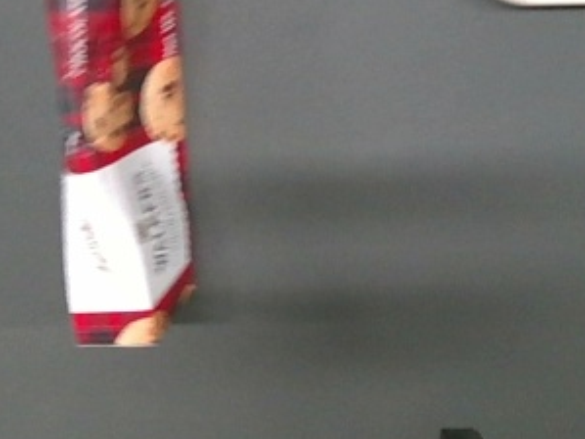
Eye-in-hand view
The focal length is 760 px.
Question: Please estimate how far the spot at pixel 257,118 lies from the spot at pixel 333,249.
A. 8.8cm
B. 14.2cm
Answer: A.

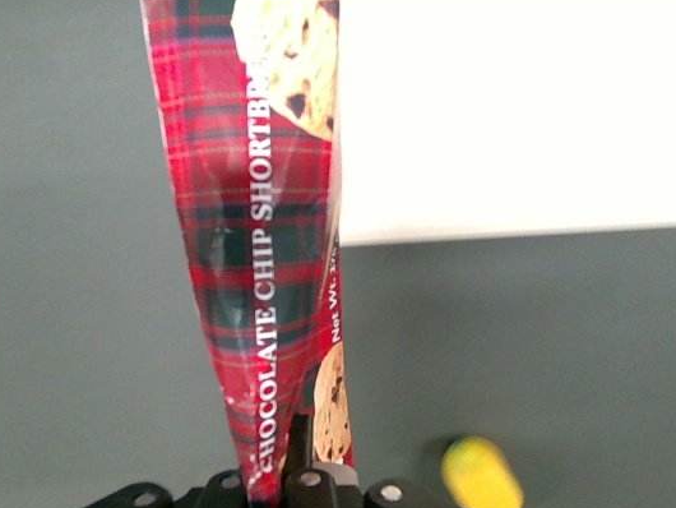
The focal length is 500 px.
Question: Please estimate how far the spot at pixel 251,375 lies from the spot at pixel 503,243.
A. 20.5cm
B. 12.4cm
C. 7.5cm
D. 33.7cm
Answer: D.

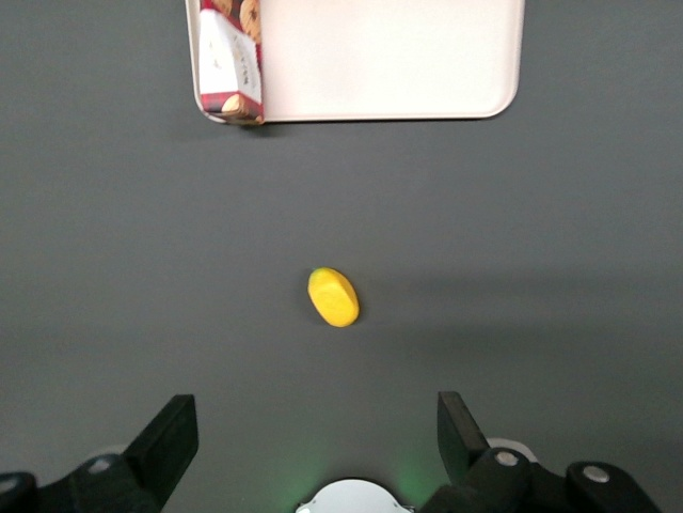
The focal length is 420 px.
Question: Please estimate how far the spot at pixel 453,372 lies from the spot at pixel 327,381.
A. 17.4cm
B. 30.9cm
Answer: A.

